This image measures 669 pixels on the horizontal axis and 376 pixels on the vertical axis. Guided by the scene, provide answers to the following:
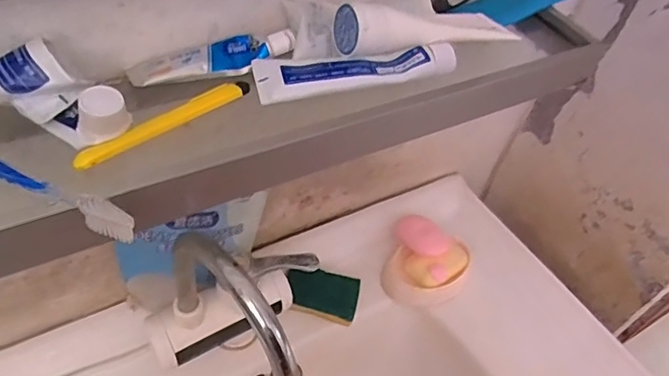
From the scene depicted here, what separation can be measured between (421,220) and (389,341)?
166 mm

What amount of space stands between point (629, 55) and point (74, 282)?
2.159 ft

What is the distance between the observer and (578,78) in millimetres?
522

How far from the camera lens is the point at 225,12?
407 mm

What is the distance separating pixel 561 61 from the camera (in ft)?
1.678

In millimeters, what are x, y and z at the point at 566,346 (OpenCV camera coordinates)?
(286, 195, 644)

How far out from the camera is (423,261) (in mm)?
670

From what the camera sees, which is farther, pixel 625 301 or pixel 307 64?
pixel 625 301

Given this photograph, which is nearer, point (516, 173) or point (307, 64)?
point (307, 64)

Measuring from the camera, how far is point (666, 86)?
584mm

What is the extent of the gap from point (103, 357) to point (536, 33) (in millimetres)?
596

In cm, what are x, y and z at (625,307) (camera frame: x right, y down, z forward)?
(40.5, 16.6, 72.6)

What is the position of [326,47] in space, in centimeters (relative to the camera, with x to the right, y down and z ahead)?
(-0.7, -11.6, 42.9)

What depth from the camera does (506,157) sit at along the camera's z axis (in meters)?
0.831

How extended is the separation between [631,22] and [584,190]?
231 millimetres

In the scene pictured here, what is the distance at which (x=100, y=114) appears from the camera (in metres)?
0.321

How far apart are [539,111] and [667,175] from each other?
0.189 metres

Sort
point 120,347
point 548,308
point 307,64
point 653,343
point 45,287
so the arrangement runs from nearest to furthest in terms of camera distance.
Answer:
point 307,64 → point 45,287 → point 120,347 → point 548,308 → point 653,343

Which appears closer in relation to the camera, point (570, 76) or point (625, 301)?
point (570, 76)

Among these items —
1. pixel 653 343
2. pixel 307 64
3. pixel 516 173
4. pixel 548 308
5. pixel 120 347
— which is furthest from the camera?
pixel 653 343

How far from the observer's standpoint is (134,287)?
552mm

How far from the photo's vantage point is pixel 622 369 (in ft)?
2.049

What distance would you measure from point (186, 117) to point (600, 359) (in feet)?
1.857
